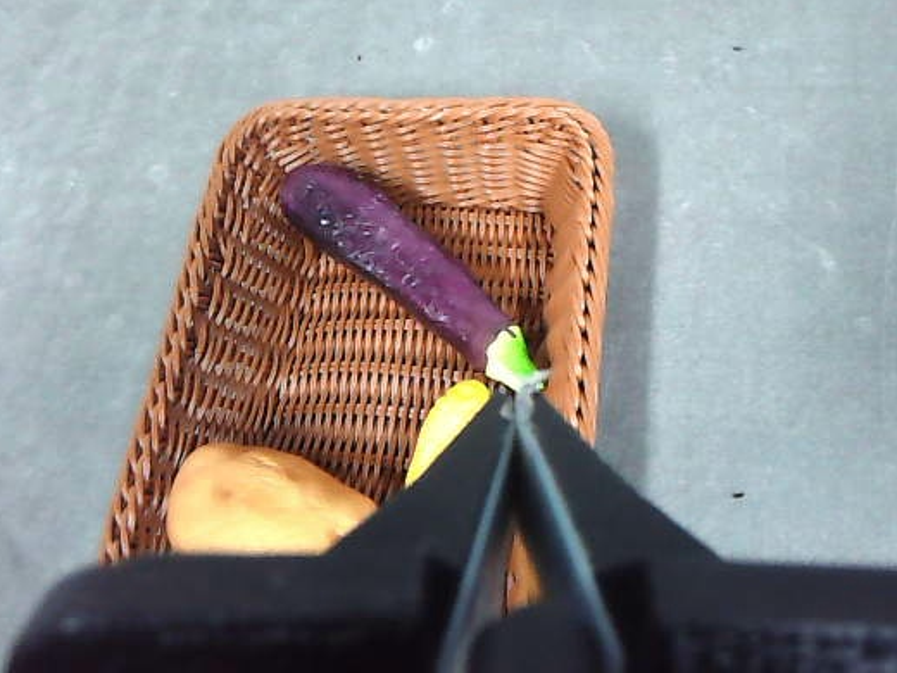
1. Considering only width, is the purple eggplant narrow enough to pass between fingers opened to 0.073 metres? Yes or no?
yes
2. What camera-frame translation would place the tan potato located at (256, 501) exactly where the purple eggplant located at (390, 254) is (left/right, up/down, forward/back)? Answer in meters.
right by 0.041 metres, up by 0.096 metres, forward by 0.061 metres
